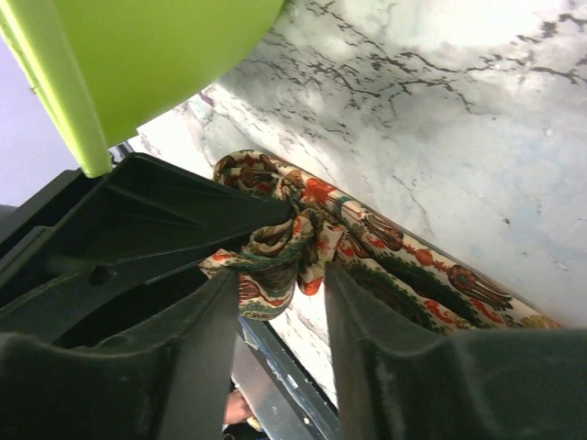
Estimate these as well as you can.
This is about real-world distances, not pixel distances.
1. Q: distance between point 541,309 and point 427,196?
approx. 4.3 centimeters
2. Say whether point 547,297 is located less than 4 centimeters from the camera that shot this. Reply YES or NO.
NO
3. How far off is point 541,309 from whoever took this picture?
approx. 9.5 centimeters
